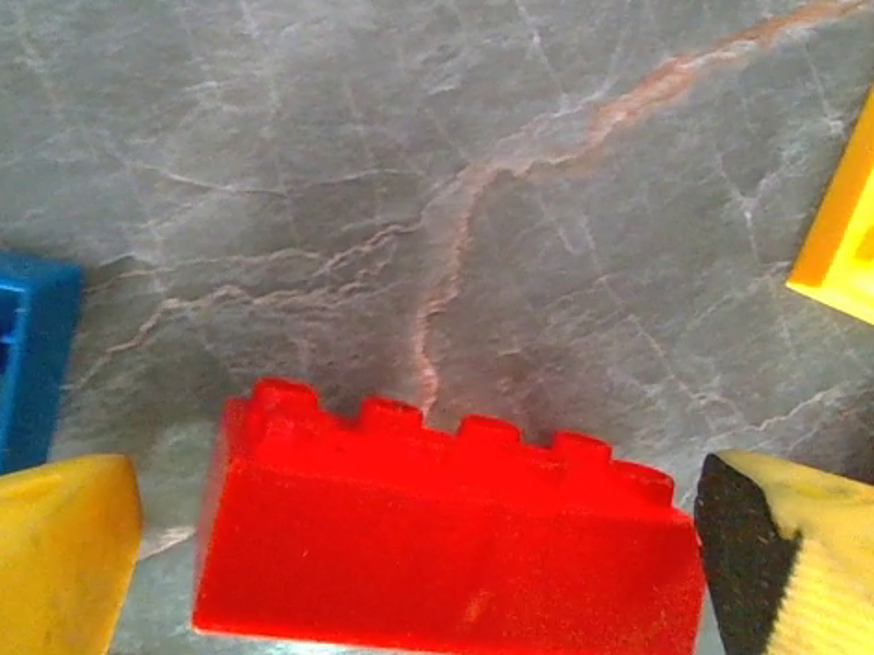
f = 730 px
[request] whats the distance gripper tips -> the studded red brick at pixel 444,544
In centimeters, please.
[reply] 1.0
